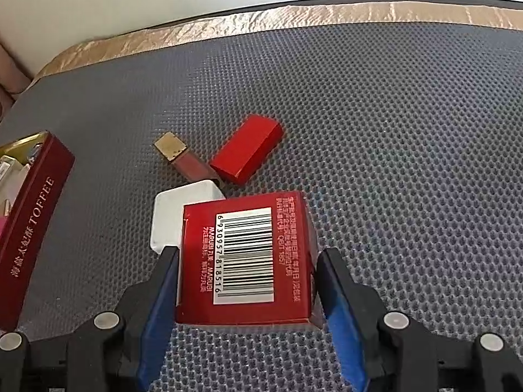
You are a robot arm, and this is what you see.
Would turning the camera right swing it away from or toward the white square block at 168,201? away from
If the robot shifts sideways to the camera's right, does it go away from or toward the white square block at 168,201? away from
